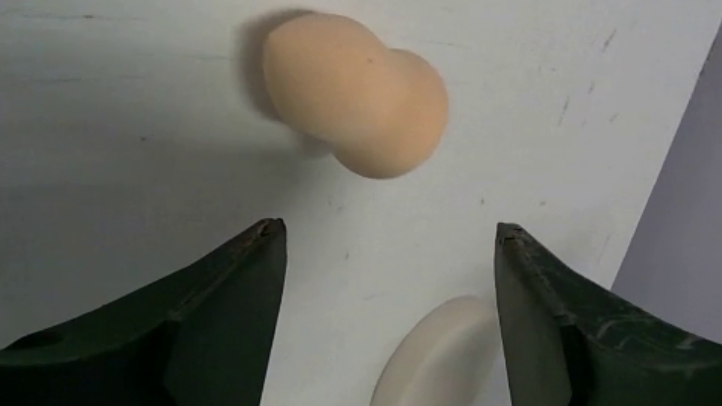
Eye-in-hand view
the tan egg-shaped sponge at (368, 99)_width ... 0.029 m
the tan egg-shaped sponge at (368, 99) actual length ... 0.054 m
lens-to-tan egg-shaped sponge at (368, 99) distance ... 0.152 m
